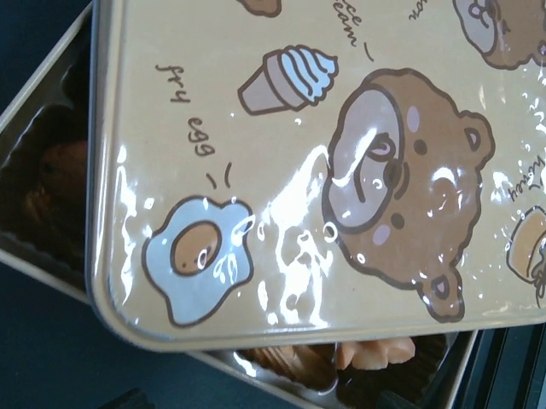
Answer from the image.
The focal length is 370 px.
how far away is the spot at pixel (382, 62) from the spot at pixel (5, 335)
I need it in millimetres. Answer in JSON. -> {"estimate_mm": 178}
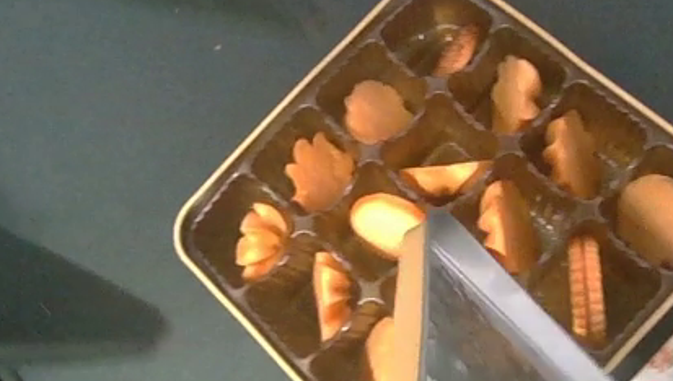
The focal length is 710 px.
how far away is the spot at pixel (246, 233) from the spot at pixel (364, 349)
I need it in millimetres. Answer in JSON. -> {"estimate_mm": 74}
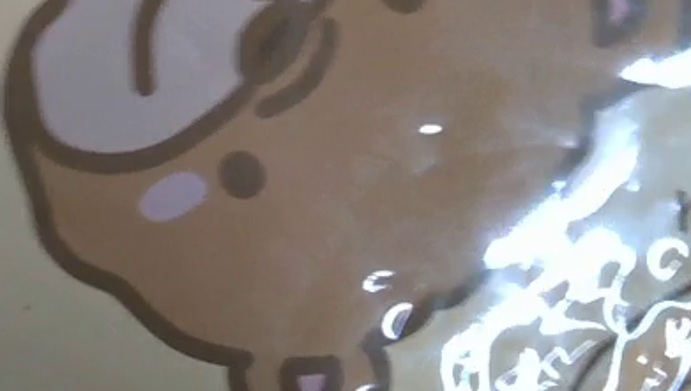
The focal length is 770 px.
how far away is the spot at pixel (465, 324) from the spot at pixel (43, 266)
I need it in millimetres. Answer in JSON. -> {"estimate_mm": 54}
